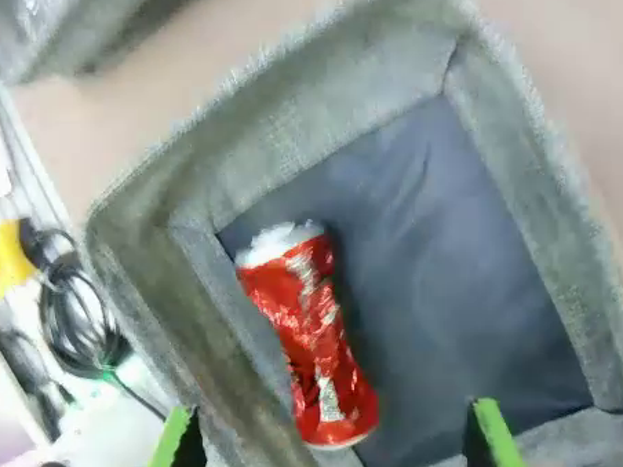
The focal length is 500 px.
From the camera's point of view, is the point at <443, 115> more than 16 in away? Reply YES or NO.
NO
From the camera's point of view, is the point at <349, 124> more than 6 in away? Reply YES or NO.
YES
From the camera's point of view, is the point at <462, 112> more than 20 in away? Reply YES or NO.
NO
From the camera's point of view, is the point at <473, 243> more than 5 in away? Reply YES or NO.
YES
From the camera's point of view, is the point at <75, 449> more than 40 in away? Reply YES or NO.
NO
